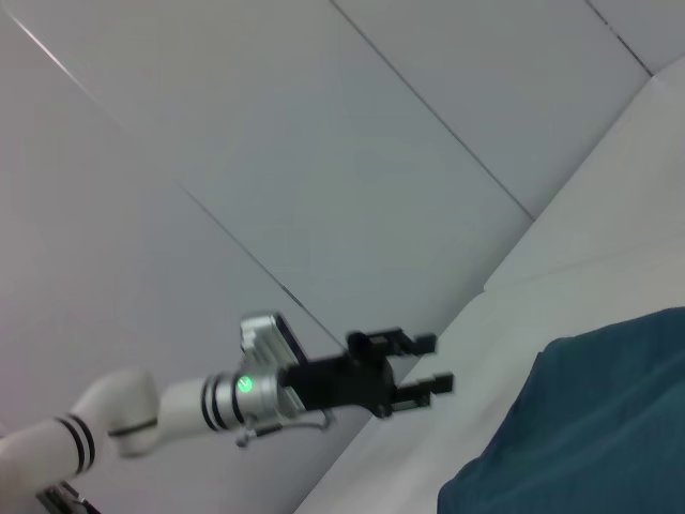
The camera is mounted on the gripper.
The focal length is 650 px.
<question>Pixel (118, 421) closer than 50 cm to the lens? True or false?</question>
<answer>False</answer>
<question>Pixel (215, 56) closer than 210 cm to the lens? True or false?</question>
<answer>True</answer>
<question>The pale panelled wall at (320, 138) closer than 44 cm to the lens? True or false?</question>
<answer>False</answer>
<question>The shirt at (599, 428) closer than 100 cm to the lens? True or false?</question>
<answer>True</answer>
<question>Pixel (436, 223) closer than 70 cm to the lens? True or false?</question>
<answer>False</answer>
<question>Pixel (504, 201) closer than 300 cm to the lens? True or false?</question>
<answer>True</answer>
